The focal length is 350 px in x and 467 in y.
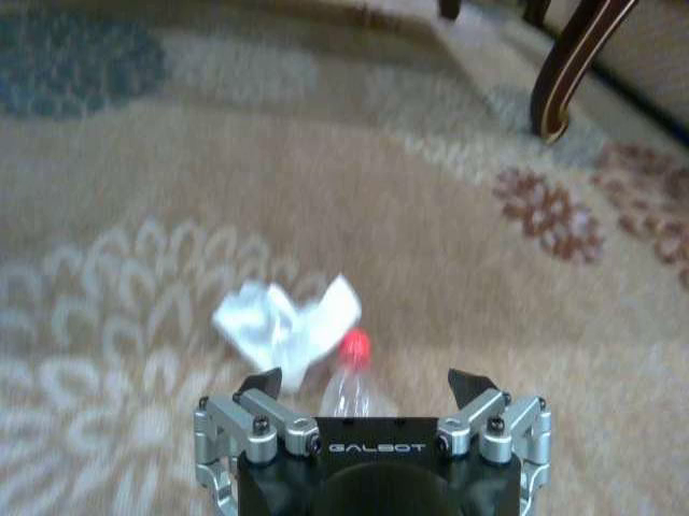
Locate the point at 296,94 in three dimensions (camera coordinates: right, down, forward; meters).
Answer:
(-0.107, -0.263, 0.718)

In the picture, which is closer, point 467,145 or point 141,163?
point 141,163

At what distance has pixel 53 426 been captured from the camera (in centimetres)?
28.9

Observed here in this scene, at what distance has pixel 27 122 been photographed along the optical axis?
50.7 cm

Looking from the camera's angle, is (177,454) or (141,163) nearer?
(177,454)

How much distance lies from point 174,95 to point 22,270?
0.352 m

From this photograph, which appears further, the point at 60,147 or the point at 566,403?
the point at 60,147

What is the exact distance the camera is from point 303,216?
503 millimetres

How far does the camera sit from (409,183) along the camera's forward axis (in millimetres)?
607

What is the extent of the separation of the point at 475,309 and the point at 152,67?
26.47 inches

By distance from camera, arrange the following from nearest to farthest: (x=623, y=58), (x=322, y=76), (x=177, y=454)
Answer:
(x=177, y=454), (x=322, y=76), (x=623, y=58)

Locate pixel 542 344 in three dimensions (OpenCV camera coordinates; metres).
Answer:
(0.251, 0.079, 0.450)

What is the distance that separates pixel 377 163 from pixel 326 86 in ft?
0.777

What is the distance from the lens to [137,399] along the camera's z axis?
31.5cm

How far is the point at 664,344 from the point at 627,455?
0.198 m

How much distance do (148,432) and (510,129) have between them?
2.774 ft

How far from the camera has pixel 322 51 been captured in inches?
34.84

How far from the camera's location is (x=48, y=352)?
32.3 cm

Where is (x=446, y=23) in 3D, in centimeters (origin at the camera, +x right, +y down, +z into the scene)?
(36.1, -66.7, 128.2)

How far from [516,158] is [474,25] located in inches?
31.24

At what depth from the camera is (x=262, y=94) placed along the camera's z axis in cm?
69.0

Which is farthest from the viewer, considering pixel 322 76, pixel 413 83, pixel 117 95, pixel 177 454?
pixel 413 83

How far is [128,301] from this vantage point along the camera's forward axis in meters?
0.370
